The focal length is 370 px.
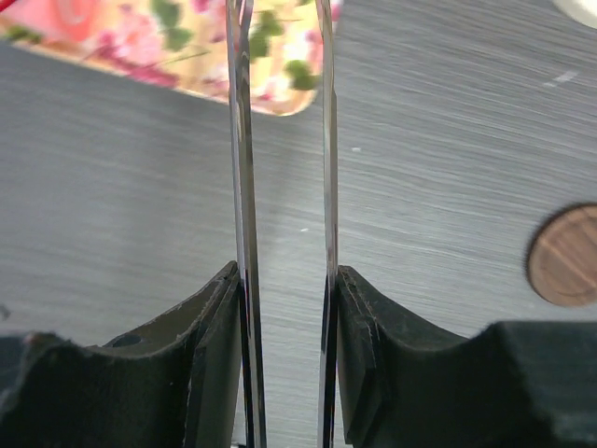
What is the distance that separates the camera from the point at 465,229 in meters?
0.29

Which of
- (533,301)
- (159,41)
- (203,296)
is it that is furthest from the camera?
(533,301)

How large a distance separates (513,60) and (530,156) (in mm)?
73

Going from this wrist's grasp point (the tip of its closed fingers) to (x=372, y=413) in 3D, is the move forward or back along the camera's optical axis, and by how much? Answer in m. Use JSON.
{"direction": "back", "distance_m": 0.072}

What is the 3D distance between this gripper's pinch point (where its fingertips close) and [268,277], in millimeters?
152

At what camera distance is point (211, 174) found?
0.27 metres

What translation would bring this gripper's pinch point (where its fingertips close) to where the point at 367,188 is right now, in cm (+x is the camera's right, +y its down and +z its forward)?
(5.5, -4.7, 13.3)

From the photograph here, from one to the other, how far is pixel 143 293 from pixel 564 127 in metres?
0.36

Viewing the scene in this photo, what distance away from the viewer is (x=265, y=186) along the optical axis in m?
0.28

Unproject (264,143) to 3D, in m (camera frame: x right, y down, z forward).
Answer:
(-0.026, -0.061, 0.270)

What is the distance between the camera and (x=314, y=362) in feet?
1.05

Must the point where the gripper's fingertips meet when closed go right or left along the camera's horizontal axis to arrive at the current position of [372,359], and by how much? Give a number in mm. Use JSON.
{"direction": "right", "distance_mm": 19}

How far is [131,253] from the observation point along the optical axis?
0.940 ft

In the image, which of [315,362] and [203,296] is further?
[315,362]

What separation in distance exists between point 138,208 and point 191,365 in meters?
0.24

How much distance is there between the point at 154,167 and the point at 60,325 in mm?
157

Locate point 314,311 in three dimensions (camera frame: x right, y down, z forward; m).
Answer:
(0.013, 0.071, 0.308)

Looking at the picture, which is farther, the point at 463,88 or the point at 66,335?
the point at 66,335

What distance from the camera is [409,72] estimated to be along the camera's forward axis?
262 mm

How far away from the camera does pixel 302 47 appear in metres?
0.25

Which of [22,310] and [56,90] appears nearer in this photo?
[56,90]

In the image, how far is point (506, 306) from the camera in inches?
12.45

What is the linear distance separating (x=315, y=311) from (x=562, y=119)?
0.797 feet

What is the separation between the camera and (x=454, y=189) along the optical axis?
11.28 inches

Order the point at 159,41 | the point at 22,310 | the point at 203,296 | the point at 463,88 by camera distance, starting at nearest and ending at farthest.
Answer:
the point at 203,296 < the point at 159,41 < the point at 463,88 < the point at 22,310

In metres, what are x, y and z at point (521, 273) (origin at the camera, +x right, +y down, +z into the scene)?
(0.189, 0.040, 0.308)

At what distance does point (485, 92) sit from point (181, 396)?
290mm
